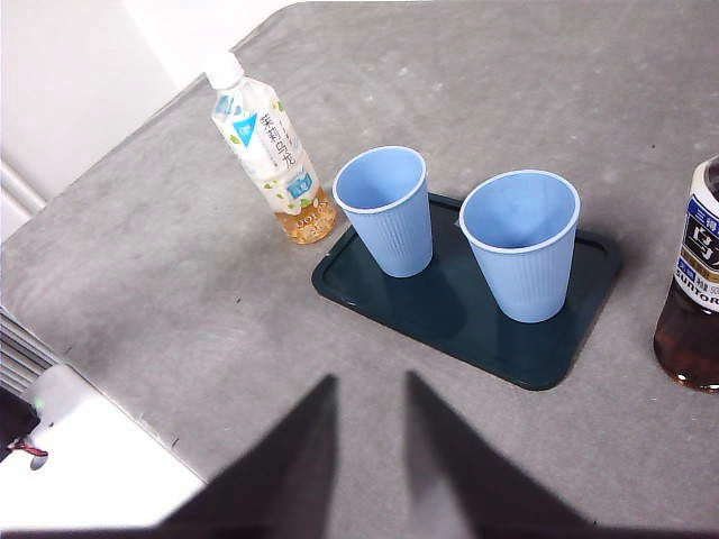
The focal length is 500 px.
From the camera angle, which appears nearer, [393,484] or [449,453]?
[449,453]

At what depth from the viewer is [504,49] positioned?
2.248 ft

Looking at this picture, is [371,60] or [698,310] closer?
[698,310]

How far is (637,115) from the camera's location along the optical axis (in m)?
0.535

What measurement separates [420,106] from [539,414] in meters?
0.438

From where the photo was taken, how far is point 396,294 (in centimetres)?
48.1

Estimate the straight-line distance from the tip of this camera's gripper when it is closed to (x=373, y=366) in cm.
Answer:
32.6

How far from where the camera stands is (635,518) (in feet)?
1.045

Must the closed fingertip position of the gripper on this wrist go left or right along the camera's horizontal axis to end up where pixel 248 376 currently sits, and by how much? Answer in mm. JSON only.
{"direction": "left", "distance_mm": 114}

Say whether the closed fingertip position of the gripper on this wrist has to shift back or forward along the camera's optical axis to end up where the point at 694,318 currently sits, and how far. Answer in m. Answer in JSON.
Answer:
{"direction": "forward", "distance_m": 0.178}

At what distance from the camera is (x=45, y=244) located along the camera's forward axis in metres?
0.742

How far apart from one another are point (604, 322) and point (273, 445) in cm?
37.7

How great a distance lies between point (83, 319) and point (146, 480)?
25.1 centimetres

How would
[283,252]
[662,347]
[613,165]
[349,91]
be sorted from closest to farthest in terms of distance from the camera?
[662,347] → [613,165] → [283,252] → [349,91]

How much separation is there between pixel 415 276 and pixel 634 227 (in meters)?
0.198

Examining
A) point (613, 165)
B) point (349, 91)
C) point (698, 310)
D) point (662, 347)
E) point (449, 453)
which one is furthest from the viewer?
point (349, 91)

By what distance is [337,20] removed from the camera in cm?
90.3

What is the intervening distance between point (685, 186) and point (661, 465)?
0.847 feet

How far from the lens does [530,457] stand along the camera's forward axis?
35.9cm

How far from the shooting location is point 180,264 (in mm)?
617

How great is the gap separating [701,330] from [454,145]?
357 millimetres

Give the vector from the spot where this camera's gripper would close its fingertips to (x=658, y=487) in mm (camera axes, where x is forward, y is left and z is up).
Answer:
(201, -184, -111)

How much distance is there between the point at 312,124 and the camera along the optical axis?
2.359ft

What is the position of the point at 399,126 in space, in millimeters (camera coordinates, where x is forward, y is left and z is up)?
(654, -40, 183)

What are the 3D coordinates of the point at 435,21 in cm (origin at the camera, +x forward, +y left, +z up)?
(79.1, -10.4, 38.3)

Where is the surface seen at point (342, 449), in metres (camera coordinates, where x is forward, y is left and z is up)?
(0.406, 0.021, -0.146)

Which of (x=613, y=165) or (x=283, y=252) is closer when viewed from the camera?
(x=613, y=165)
